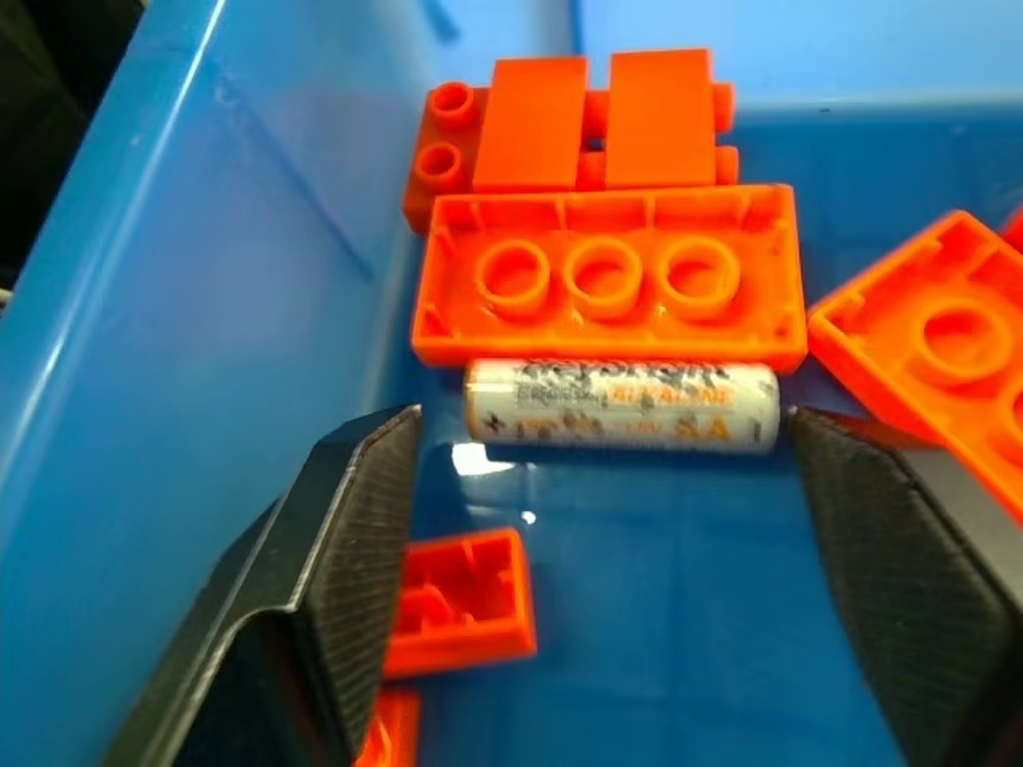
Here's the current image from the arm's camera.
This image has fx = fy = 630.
The actual length of the battery is close to 0.05 m.
From where the picture was taken, the upturned orange brick is about 0.11 m away.
The distance from the camera to the battery comes out to 0.10 m.
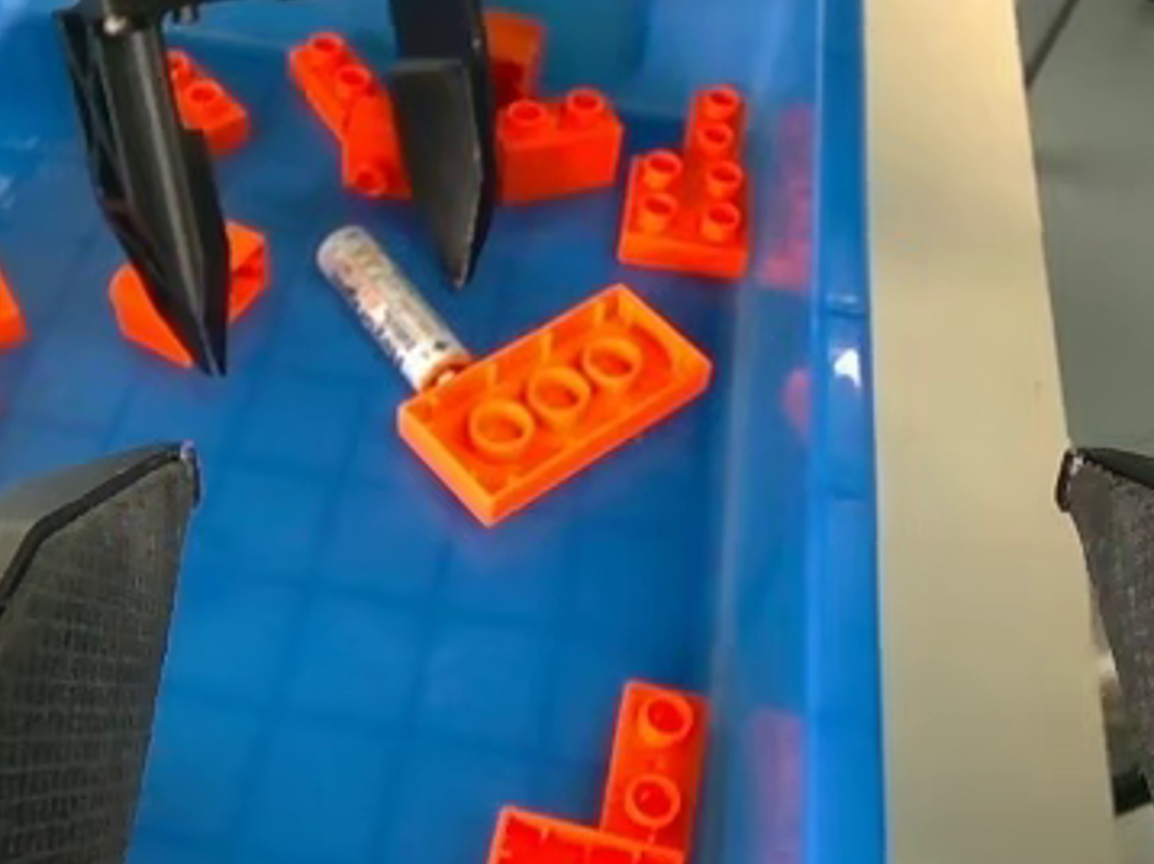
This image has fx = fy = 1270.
From where the picture was taken, the flat three-stud brick is about 0.26 m away.
